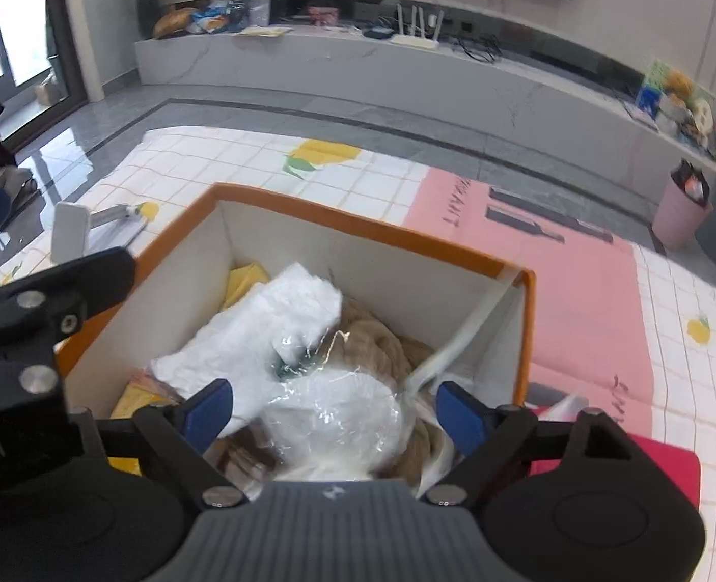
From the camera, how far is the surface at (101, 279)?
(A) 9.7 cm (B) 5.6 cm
A
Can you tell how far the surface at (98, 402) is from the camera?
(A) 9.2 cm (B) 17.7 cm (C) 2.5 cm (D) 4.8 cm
B
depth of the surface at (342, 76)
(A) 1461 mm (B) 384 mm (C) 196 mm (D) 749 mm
A
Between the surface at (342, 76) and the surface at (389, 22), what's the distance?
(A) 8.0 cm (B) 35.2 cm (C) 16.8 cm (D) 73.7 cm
B
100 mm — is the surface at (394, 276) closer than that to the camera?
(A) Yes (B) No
B
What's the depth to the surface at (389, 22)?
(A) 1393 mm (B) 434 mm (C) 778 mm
A
